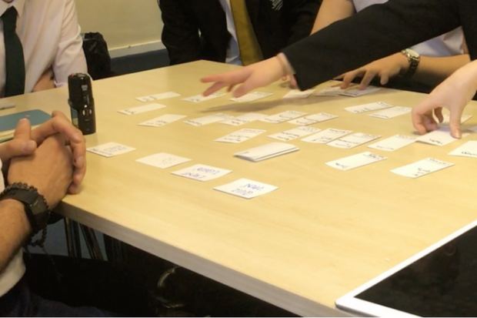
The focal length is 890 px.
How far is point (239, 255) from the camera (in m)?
1.018
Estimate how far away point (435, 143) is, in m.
1.297
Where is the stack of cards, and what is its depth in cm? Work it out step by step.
Pixel: (266, 152)
Opposite edges: (235, 155), (297, 147)
Apparent span = sqrt((297 - 235)**2 + (155 - 147)**2) = 63 px
True span ~ 9.1 cm
Depth = focal length * true span / apparent span = 890 * 9.1 / 63 = 128.6 cm
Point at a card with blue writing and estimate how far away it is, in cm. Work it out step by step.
Pixel: (246, 189)
Opposite edges: (214, 188), (278, 188)
Apparent span = 278 - 214 = 64 px
True span ~ 8.4 cm
Depth = focal length * true span / apparent span = 890 * 8.4 / 64 = 116.8 cm
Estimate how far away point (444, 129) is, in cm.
135.6
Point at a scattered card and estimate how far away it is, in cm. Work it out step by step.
Pixel: (421, 168)
Opposite edges: (391, 172), (452, 163)
Apparent span = sqrt((452 - 391)**2 + (172 - 163)**2) = 62 px
True span ~ 8.3 cm
Depth = focal length * true span / apparent span = 890 * 8.3 / 62 = 119.1 cm
